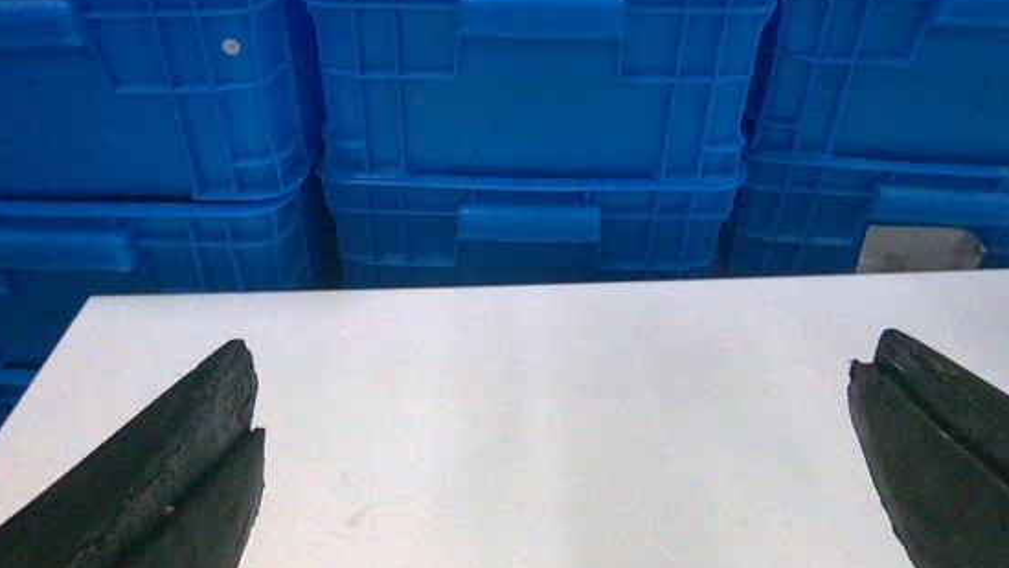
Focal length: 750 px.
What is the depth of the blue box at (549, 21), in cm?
48.0
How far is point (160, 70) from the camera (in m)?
0.45
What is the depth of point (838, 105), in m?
0.54
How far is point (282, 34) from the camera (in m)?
0.47
